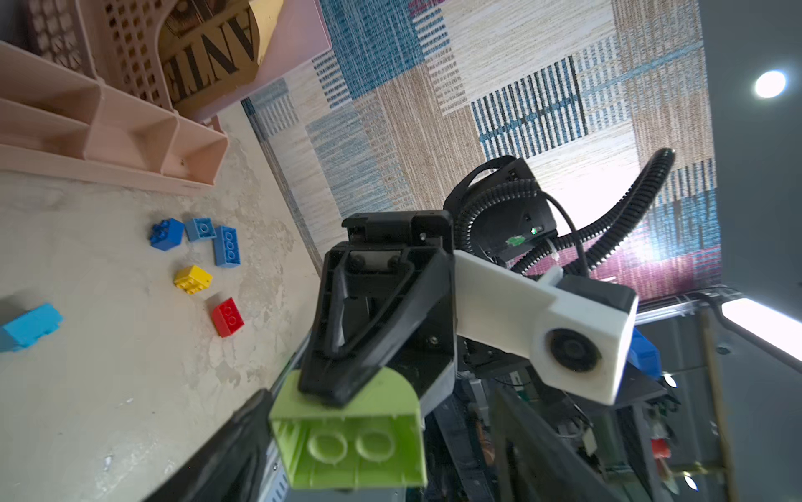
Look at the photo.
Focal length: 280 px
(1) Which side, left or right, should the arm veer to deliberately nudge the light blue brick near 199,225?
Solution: left
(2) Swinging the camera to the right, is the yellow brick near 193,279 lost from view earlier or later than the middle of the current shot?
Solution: earlier
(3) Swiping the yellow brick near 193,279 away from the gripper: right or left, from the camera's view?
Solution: left
